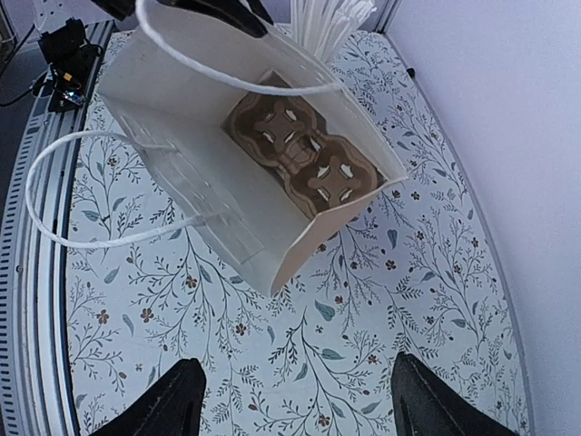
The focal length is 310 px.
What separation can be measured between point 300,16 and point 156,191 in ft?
1.171

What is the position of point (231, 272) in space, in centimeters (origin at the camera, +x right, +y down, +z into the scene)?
(-8.0, 7.5, 39.8)

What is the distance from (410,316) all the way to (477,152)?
1.181 ft

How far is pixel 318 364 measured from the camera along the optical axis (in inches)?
14.47

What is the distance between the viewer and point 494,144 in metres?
0.491

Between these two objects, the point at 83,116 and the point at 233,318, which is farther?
the point at 83,116

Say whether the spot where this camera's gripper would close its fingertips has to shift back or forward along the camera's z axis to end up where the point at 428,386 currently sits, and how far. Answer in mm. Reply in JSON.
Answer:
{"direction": "back", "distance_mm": 23}

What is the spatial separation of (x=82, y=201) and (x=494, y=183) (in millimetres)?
713

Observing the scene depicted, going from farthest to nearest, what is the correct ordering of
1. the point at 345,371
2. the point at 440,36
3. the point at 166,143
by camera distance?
the point at 440,36 > the point at 345,371 > the point at 166,143

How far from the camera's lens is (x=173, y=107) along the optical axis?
0.968ft

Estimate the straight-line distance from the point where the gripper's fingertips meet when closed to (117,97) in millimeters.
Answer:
252

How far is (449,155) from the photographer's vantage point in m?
0.573

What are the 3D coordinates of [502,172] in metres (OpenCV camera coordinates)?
(0.392, -0.081, 0.481)

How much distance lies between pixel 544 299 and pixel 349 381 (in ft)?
1.218

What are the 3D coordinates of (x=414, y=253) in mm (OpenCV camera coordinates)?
(194, 60, 461)

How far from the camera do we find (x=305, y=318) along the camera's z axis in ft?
1.282

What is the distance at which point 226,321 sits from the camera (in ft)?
1.214

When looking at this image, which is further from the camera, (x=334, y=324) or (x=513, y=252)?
(x=513, y=252)

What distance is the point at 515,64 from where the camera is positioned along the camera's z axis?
15.85 inches

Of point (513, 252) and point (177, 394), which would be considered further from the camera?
point (513, 252)

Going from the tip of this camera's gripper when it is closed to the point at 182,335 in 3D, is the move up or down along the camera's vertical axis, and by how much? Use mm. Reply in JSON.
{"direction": "down", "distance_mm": 97}

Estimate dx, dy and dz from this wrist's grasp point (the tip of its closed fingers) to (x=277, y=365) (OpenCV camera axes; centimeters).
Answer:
(-2.0, 13.6, 26.5)

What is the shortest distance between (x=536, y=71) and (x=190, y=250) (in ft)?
2.023

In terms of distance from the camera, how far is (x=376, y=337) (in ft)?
1.299

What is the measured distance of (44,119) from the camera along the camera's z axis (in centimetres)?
43.2

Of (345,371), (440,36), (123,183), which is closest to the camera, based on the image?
(345,371)

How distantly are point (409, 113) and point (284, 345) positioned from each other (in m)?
0.514
